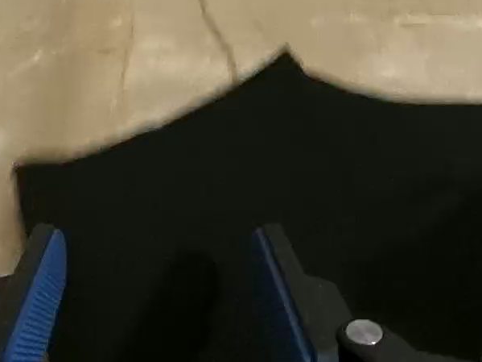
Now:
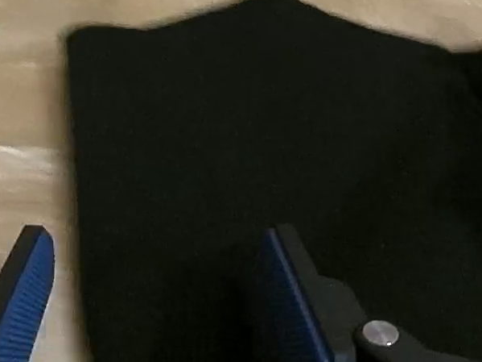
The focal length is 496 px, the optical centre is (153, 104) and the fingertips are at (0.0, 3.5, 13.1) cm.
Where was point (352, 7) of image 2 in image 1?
[362, 54]
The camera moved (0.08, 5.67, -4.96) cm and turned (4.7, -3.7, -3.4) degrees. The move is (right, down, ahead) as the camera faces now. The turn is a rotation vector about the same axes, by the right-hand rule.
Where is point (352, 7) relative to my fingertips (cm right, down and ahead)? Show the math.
In image 1: (362, 54)
Lens distortion: significant, but it mostly cancels in the depth
Without the rotation = (362, 54) rotated by (-4.7, 3.7, 3.4) degrees = (401, 108)
Disparity in y = 108 − 7 = 101 px
Pixels from centre = 108 − 104 = 4 px
Depth = (focal length × move down − pixels from centre × move ahead) / disparity = (496 × 5.67 − 4 × (-4.96)) / 101 = (2812.32 − (-19.84)) / 101 = 2832.16 / 101 = 28.0 cm
Right of the camera ≈ 12.1 cm
Down from the camera ≈ -5.9 cm
From the fingertips = (right, down, depth) − fingertips = (12.1, -5.9, 28.0) − (0.0, 3.5, 13.1) = (12.1, -9.4, 14.9) cm
If I closed now, would that point be between the fingertips? no
